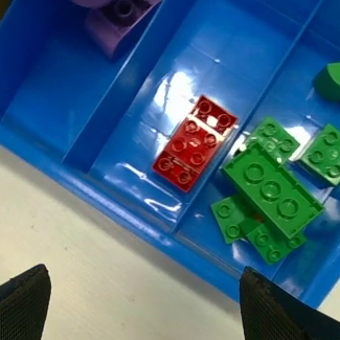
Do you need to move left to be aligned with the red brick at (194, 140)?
no
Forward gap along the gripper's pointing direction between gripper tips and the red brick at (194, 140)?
6.0 in
